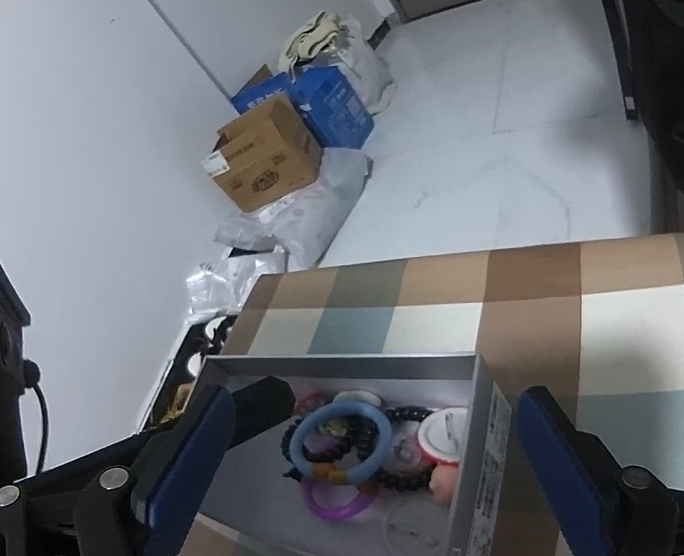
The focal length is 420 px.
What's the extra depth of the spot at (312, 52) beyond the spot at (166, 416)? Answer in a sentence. Seen from the camera, the spot at (312, 52) lies further off than the spot at (166, 416) by about 279 millimeters.
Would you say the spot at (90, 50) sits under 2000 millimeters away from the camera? yes
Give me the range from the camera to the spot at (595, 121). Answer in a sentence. The depth of the spot at (595, 121) is 865 millimeters.
